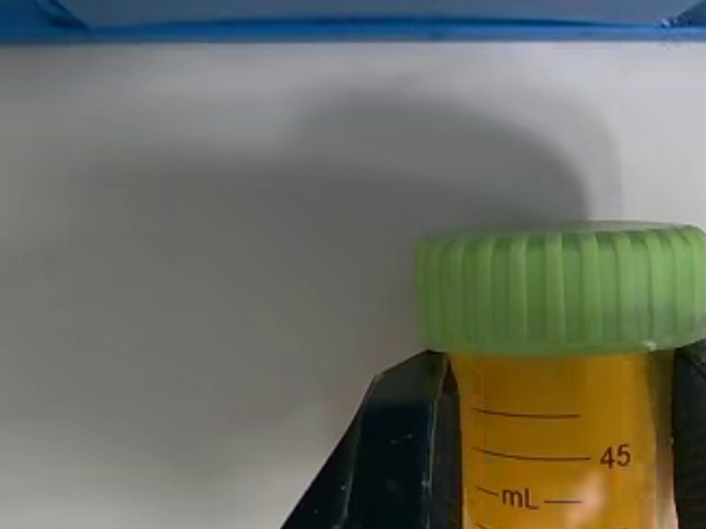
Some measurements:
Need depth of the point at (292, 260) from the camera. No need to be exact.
0.11 m or so.
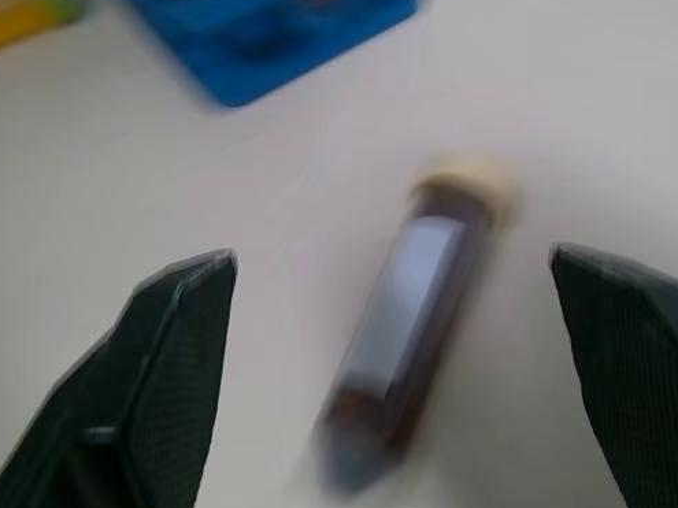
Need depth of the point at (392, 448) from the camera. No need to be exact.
0.15 m or so.
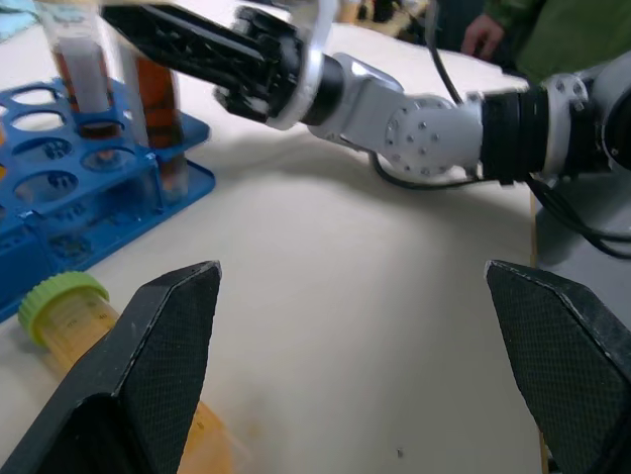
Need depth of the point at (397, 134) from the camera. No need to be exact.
0.28 m or so.
